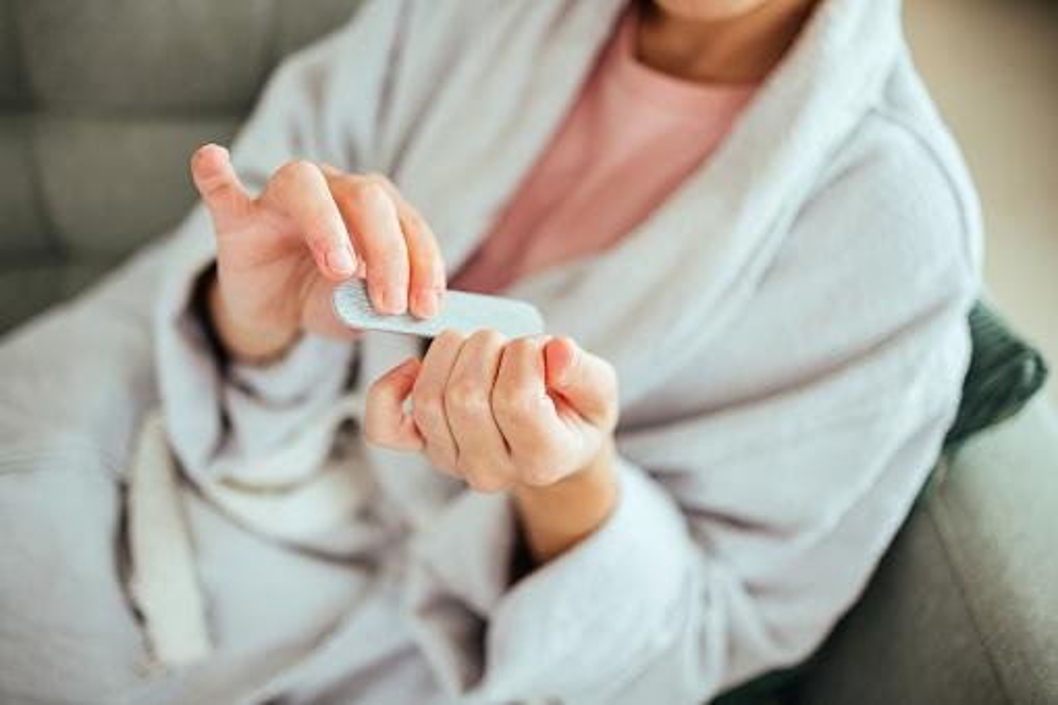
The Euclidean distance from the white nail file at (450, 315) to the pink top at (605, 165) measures 21 centimeters.
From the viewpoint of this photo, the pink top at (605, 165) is 74 centimeters away.
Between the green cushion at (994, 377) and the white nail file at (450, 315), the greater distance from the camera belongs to the green cushion.
